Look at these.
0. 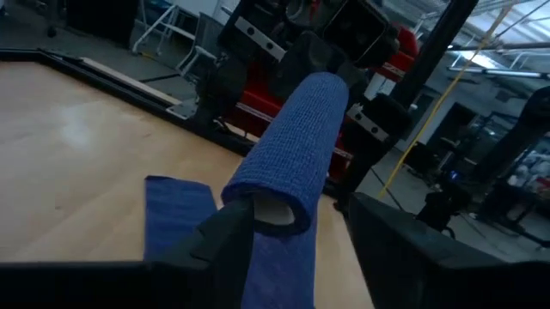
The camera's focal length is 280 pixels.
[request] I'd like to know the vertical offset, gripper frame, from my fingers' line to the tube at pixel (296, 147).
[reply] Offset is 1.6 cm up.
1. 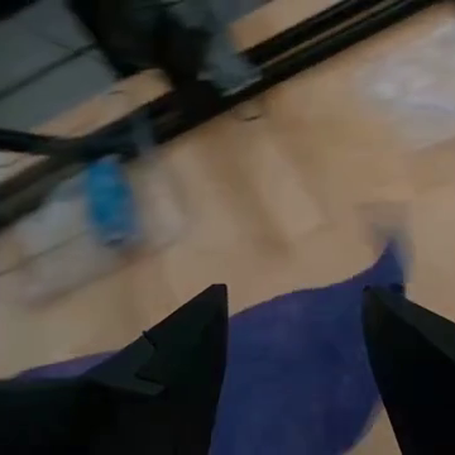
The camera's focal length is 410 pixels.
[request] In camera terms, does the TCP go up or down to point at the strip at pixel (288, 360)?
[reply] Go down.
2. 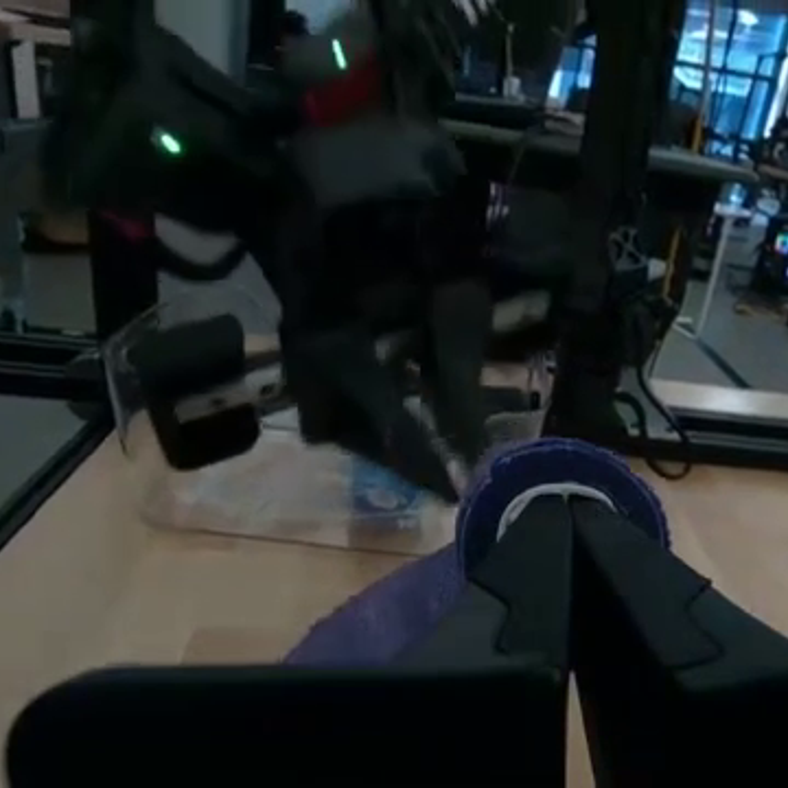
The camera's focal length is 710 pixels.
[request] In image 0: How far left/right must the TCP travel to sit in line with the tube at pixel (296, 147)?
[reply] 0.1 cm left, roughly.
